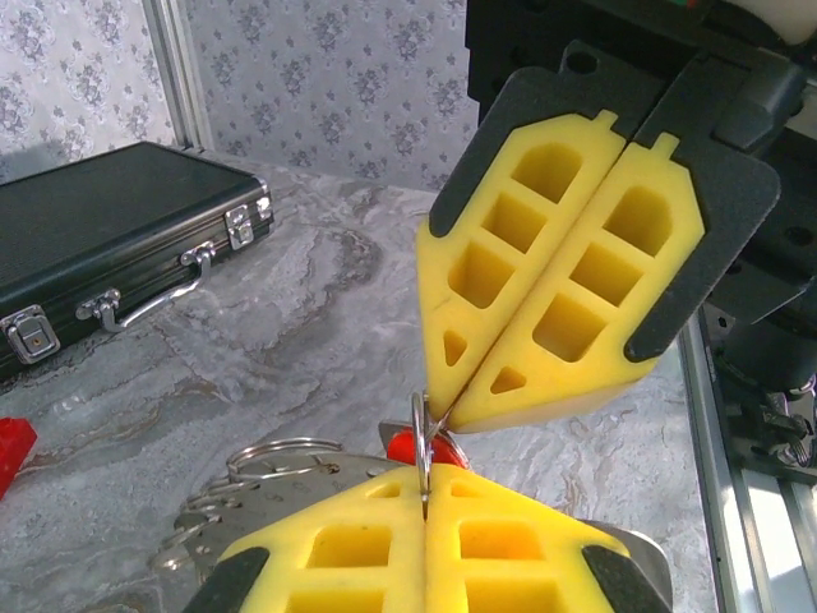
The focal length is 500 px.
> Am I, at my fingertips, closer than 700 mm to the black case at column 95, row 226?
Yes
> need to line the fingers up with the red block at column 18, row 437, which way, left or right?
Left
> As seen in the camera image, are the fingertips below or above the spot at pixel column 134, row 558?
Above
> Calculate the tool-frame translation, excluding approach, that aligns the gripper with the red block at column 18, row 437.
25.2 cm left, then 13.6 cm down
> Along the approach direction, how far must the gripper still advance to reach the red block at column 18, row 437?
17.4 cm
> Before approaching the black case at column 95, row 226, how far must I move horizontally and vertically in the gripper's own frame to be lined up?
27.4 cm left, then 4.7 cm down
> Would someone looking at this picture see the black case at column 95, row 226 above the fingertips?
Yes
